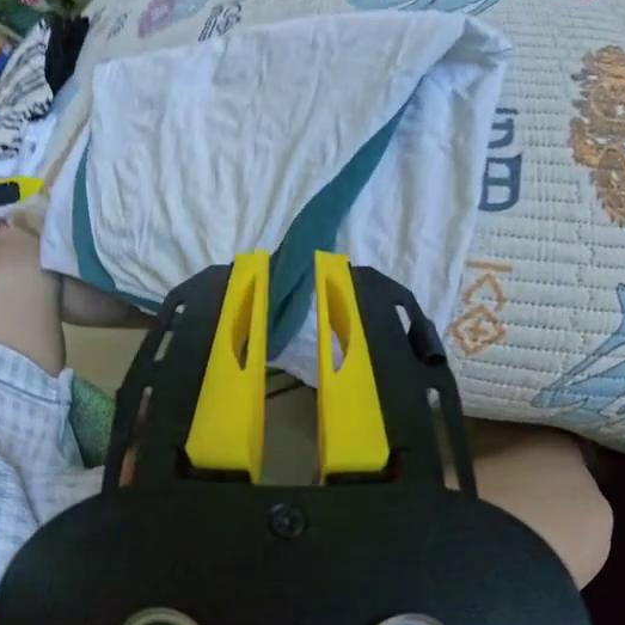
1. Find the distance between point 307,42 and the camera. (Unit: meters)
0.198 meters
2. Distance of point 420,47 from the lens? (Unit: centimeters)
16.2 centimeters
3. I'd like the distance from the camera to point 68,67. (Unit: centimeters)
43.0 centimeters
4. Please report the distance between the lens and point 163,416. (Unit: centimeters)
6.7 centimeters
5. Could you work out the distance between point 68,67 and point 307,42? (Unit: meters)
0.589 meters
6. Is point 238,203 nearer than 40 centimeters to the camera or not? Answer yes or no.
yes
